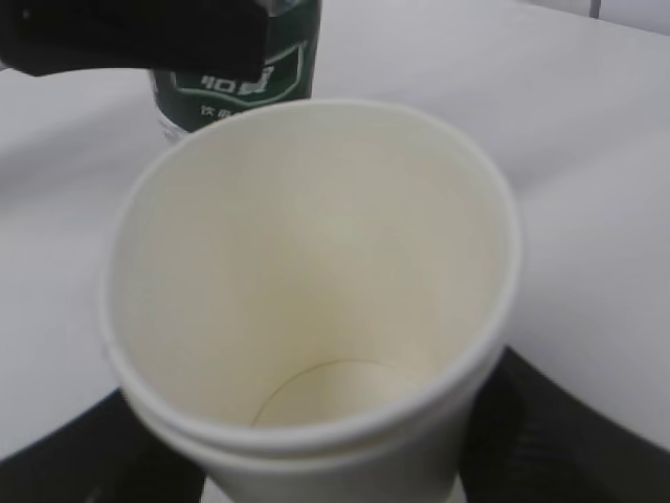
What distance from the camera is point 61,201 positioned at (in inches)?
13.41

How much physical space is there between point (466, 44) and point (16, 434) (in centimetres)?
38.6

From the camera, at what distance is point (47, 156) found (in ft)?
1.313

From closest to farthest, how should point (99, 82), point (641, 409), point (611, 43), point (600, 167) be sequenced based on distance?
point (641, 409), point (600, 167), point (611, 43), point (99, 82)

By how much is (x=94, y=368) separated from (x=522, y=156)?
23.7 centimetres

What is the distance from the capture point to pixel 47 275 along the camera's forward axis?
0.281 metres

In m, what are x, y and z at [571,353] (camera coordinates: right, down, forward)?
(0.084, 0.044, 0.187)

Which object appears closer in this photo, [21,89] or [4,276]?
[4,276]

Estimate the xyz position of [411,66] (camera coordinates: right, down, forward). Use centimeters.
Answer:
(5.8, -12.9, 40.0)

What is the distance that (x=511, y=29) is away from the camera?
0.418 m

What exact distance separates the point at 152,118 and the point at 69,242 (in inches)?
6.06

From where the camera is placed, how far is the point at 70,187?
1.165 feet

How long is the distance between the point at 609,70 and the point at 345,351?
288 mm

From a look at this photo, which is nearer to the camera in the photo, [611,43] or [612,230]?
[612,230]

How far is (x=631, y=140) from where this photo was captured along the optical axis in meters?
0.277

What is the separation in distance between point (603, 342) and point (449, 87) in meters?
0.226

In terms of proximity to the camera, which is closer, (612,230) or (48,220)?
(612,230)

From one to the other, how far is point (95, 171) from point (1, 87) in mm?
294

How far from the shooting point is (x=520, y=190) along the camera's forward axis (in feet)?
0.859

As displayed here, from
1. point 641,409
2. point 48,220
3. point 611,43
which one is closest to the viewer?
point 641,409

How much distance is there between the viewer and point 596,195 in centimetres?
24.9

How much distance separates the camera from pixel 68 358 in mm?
231

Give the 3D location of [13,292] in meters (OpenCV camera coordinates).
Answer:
(-0.172, 0.032, 0.276)
